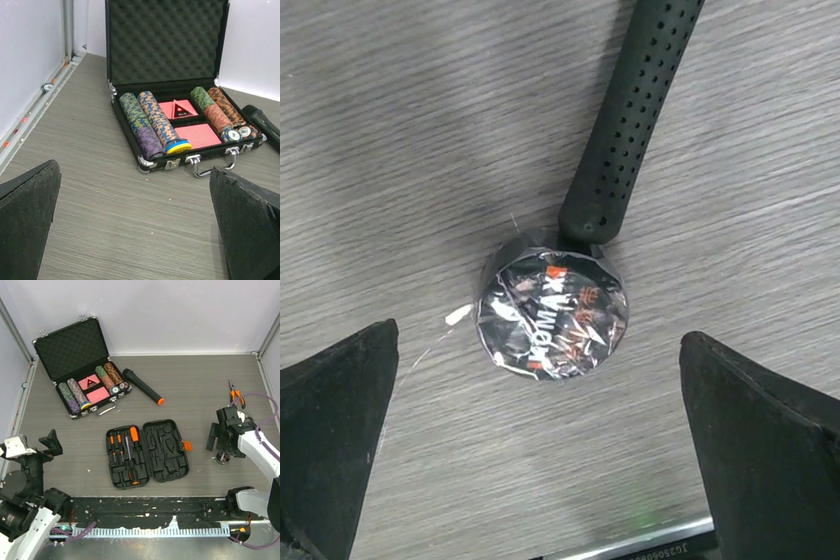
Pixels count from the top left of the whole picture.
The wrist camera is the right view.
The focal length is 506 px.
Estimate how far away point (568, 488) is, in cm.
24.0
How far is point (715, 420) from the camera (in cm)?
11.7
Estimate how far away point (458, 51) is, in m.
0.151
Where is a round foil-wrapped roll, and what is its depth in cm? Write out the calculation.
Location: (551, 311)
Edges: (481, 296), (623, 333)
Size in pixels = √((623 − 481)² + (333 − 296)²) = 147 px
Real size ≈ 5.2 cm
Depth = focal length × real size ÷ size in pixels = 506 × 5.2 ÷ 147 = 17.9 cm
